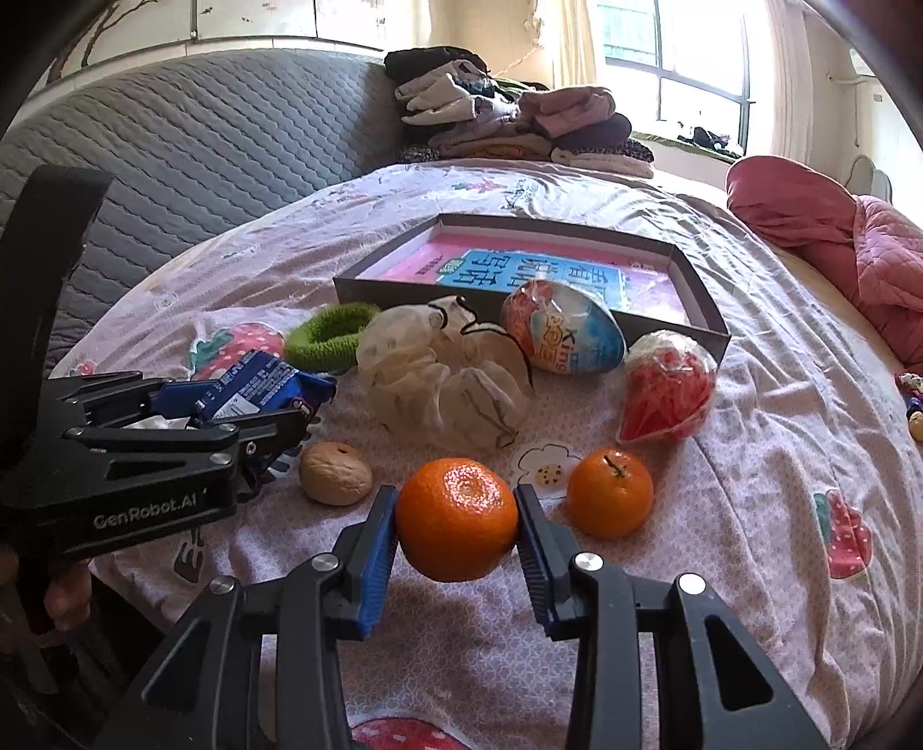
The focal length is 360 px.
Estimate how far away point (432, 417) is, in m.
0.158
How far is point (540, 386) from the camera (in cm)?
19.5
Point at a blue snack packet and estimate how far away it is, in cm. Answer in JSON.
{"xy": [261, 381], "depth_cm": 15.5}
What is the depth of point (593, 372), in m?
0.182
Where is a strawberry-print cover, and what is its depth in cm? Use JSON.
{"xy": [431, 655], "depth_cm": 10.2}
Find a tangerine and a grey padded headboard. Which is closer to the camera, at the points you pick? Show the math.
Tangerine: at (456, 517), depth ≈ 9.5 cm
Grey padded headboard: at (206, 157), depth ≈ 50.8 cm
Compare the depths: 9.5 < 50.8
Answer: tangerine
